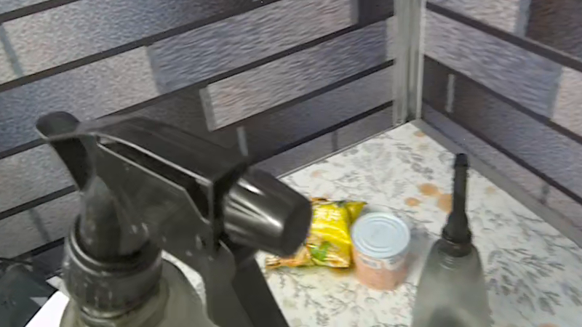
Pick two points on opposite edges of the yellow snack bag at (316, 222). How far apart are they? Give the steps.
True span: about 9.5 cm
Opposite edges: (315, 265), (317, 198)
Span in pixels = sqrt((317 - 315)^2 + (265 - 198)^2) = 67 px
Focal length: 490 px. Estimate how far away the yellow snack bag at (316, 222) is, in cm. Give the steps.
Depth = focal length * true span / span in pixels = 490 * 9.5 / 67 = 69.5 cm
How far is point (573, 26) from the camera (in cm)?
61.5
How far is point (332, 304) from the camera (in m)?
0.64
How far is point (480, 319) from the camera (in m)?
0.52
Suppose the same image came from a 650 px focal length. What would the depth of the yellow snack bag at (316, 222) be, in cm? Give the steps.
Depth = focal length * true span / span in pixels = 650 * 9.5 / 67 = 92.2 cm
